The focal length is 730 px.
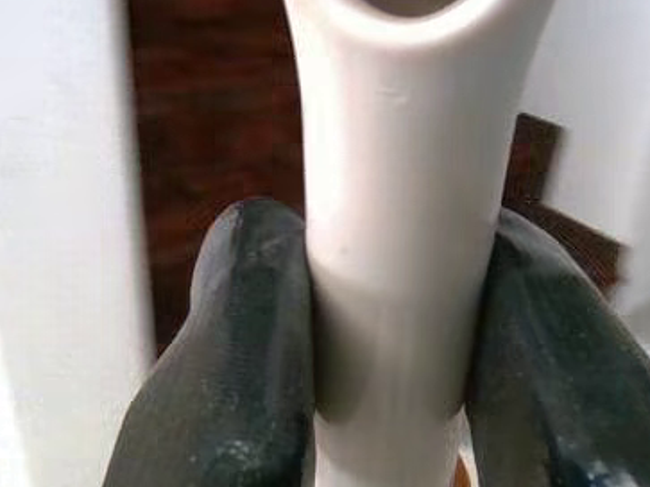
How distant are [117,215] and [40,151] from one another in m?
0.09

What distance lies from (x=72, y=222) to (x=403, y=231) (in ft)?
1.88

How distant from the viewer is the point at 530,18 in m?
0.06

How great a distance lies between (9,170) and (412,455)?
1.764 ft

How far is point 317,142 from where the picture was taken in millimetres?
70

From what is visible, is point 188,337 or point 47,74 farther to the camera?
point 47,74

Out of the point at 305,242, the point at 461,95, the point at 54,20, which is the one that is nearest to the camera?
the point at 461,95

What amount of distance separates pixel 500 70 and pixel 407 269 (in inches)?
0.85

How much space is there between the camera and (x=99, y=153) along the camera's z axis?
584 millimetres

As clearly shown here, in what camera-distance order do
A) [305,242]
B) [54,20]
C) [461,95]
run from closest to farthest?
[461,95] < [305,242] < [54,20]

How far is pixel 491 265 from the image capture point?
8.0 centimetres

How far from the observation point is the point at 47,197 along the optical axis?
0.58 metres

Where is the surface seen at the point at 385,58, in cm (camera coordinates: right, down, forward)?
(0.5, -1.5, 6.0)

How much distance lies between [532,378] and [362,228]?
0.02m

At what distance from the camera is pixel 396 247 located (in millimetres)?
71

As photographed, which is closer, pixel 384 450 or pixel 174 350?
pixel 174 350

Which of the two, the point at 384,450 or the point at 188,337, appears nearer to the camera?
the point at 188,337

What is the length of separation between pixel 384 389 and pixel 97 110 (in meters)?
0.53

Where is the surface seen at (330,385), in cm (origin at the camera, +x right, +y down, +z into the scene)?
(0.1, 1.7, 8.6)

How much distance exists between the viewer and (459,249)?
7.2cm

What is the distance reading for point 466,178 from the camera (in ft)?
0.22

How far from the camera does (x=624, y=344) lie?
0.07 meters

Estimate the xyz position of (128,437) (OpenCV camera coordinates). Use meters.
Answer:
(-0.017, 0.016, 0.063)
